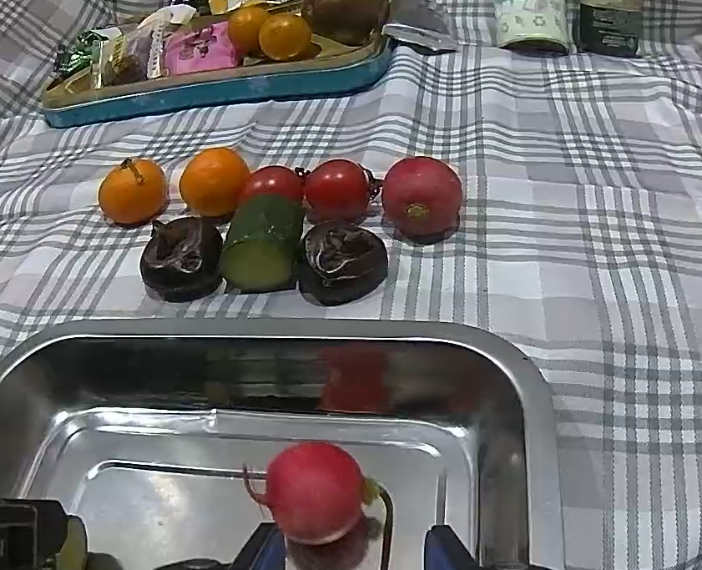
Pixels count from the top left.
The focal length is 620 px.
Input: Tell me how far into the scene the tray at x=257, y=332 sits, measured from the camera. Not visible? Then just say 'NOT_FOUND'.
Output: 10.2 inches
